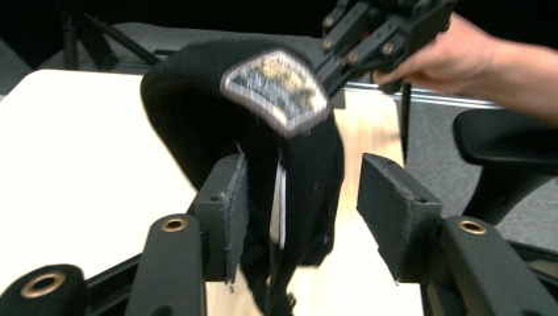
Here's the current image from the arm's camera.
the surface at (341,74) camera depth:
20cm
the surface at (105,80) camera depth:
46cm
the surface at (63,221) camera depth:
33cm
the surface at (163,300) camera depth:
5cm
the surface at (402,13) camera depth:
20cm
